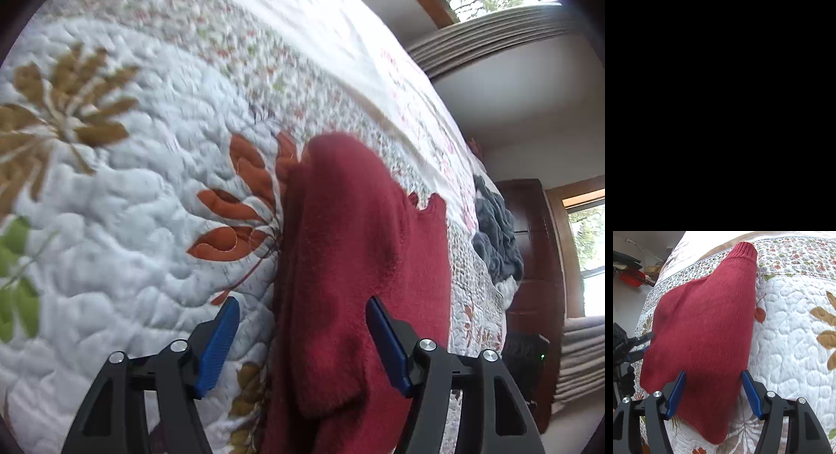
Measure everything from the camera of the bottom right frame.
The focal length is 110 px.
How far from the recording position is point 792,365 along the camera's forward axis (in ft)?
0.402

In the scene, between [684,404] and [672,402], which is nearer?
[672,402]

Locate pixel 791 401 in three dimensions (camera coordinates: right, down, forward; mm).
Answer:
(56, 48, 72)

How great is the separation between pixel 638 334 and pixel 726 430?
568mm

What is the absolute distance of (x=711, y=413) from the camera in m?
0.118

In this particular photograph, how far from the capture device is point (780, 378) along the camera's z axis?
12.6 centimetres

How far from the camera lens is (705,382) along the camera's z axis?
122mm

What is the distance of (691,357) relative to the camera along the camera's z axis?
0.131 meters

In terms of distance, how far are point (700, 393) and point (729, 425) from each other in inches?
3.00

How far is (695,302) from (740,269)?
84 millimetres

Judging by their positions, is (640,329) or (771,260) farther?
(640,329)

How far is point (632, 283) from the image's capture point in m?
1.227

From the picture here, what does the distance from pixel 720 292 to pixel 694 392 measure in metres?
0.132

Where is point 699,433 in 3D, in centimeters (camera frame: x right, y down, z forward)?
(-4.4, 17.4, 15.9)

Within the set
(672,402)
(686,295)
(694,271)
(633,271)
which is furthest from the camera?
(633,271)

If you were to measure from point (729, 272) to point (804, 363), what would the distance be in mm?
160

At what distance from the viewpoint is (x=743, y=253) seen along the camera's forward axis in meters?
0.149

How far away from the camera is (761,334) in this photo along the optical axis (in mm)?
160

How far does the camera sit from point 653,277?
5.141 feet

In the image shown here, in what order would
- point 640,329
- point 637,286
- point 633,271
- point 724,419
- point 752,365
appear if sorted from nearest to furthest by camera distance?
1. point 724,419
2. point 752,365
3. point 640,329
4. point 633,271
5. point 637,286

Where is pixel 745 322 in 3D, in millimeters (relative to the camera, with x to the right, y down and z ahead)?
(25, -23, 132)

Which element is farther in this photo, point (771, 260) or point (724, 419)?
point (771, 260)

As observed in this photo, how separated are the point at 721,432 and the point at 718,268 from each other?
0.814 feet
